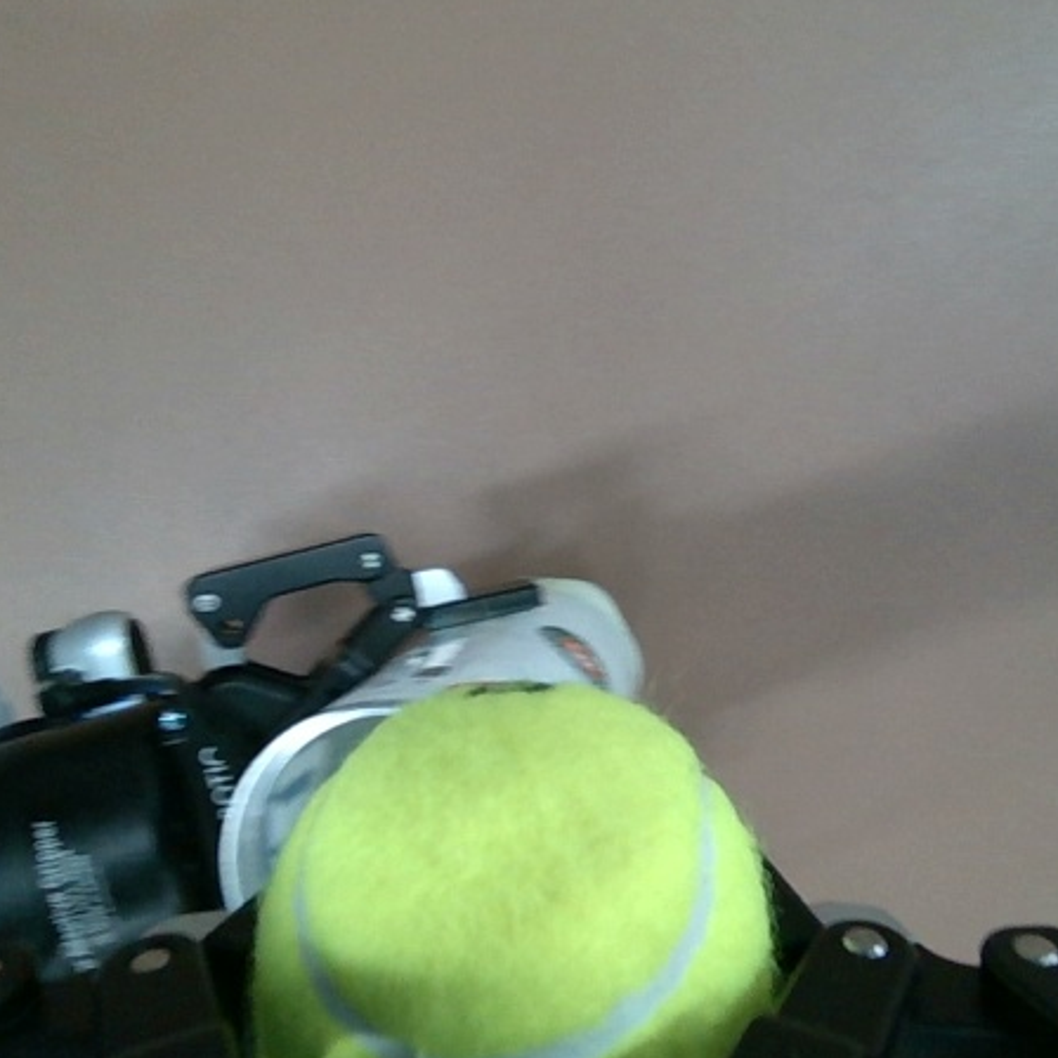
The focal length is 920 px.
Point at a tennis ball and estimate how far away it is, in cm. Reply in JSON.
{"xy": [523, 884], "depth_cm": 10.8}
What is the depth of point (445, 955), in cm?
10.4
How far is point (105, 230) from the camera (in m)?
0.408
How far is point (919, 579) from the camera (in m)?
0.386
